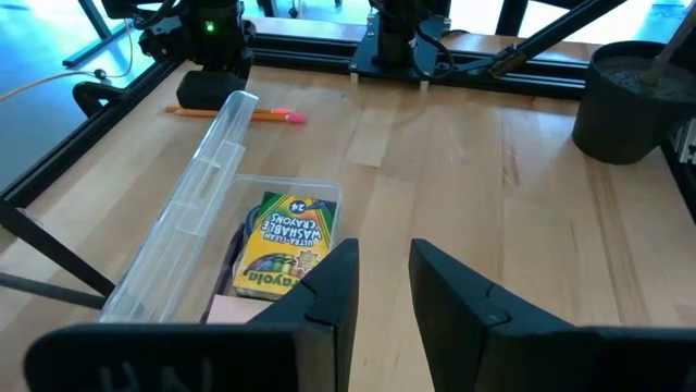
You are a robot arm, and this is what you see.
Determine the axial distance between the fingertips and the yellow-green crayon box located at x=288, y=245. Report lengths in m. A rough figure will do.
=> roughly 0.18 metres
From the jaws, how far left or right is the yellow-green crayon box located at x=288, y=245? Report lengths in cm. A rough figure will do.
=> 6 centimetres to the left
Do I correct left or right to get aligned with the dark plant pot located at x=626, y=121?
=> right
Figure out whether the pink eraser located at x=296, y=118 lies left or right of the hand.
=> left
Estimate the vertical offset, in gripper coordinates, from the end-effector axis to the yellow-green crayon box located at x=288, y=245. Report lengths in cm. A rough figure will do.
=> 9 centimetres down
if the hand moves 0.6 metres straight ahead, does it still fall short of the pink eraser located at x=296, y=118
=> no
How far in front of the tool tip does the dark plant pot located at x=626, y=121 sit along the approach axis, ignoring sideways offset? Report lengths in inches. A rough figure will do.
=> roughly 11 inches
